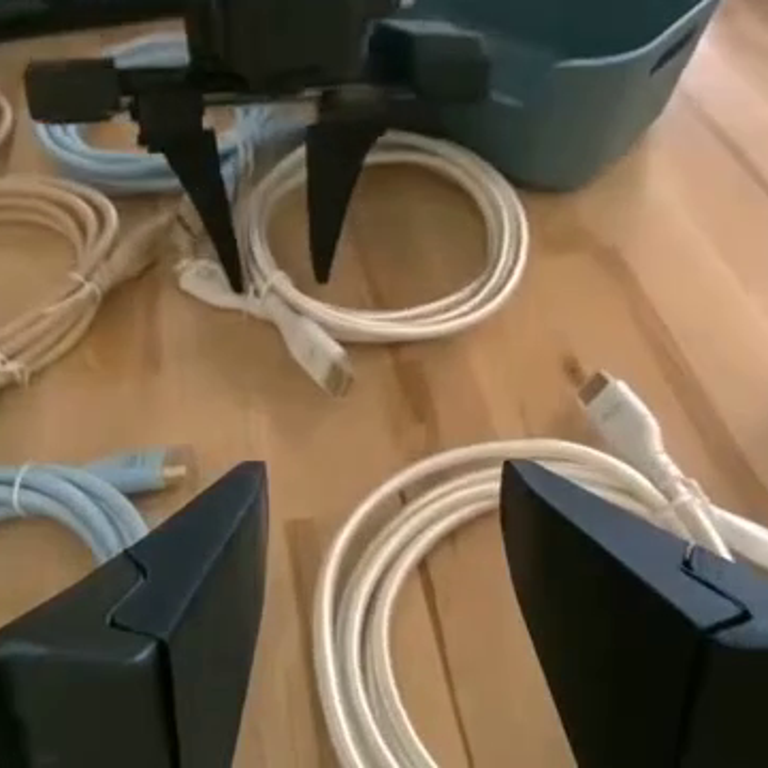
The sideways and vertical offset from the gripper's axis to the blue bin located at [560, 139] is 0.098 metres to the right and 0.048 metres up.
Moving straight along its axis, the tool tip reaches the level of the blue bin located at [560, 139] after 0.264 metres.
